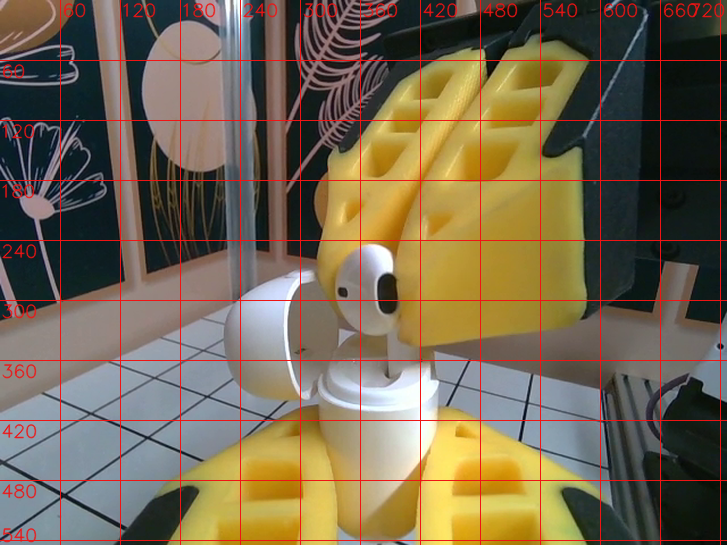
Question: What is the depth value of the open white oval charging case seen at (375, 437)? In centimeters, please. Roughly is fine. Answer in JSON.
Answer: {"result_cm": 7}

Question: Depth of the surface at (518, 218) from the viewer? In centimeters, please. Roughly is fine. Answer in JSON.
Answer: {"result_cm": 7}

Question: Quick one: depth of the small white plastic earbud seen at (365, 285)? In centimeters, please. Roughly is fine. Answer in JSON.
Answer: {"result_cm": 8}

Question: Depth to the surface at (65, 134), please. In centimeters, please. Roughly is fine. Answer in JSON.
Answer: {"result_cm": 59}

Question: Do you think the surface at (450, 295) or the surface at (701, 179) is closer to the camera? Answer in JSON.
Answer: {"result": "surface at (450, 295)"}

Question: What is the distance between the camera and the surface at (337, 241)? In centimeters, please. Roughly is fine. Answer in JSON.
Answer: {"result_cm": 8}

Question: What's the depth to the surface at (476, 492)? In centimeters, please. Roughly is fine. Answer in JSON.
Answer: {"result_cm": 7}

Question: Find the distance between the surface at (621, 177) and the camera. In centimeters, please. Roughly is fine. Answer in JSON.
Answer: {"result_cm": 8}

